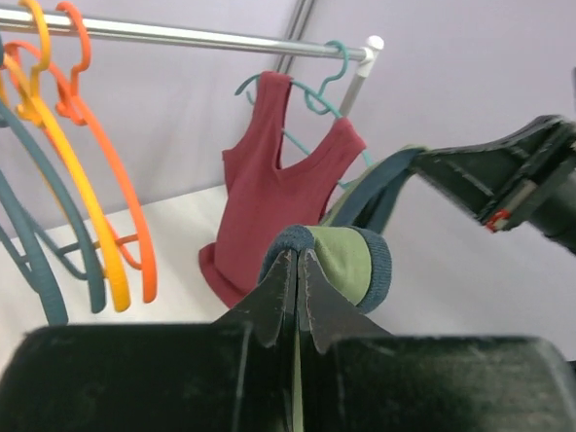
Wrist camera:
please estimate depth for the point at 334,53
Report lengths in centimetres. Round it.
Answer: 55 centimetres.
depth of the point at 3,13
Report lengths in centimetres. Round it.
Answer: 29 centimetres.
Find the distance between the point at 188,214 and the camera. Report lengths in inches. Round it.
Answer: 39 inches.
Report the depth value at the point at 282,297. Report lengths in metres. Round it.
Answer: 0.10 metres.
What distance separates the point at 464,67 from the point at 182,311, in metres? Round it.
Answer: 0.72 metres.
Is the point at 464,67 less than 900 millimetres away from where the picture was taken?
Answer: Yes.
